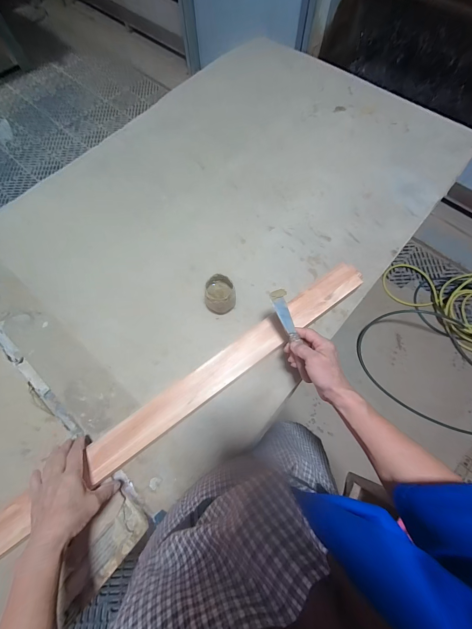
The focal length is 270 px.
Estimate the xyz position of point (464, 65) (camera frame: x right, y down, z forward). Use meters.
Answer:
(1.181, -1.289, 1.383)

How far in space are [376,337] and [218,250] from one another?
1017mm

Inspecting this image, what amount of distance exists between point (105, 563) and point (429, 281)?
1726 mm

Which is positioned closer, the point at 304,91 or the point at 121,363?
the point at 121,363

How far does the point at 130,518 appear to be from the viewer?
461mm

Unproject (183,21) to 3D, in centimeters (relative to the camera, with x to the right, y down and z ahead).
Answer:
(-37.6, -210.8, 192.1)

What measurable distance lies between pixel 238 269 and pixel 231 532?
490 millimetres

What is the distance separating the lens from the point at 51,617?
284mm

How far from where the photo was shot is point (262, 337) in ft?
1.685

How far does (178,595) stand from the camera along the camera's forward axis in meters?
0.205

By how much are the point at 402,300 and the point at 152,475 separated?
1.431m

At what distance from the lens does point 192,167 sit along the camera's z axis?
0.737m

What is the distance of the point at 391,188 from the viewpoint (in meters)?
0.690

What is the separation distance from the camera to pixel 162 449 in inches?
18.98

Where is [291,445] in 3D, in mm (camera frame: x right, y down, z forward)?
(99, 232, 476)

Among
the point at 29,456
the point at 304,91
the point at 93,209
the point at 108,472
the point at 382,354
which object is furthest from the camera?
the point at 382,354

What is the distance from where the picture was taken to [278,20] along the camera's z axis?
4.572 ft

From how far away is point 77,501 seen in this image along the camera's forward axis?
369mm

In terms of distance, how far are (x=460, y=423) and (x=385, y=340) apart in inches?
18.37

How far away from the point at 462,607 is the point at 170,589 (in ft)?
0.654

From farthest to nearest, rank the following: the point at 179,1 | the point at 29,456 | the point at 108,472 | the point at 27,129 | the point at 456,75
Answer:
1. the point at 27,129
2. the point at 179,1
3. the point at 456,75
4. the point at 29,456
5. the point at 108,472

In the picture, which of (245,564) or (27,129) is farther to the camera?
(27,129)

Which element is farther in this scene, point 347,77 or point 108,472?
point 347,77
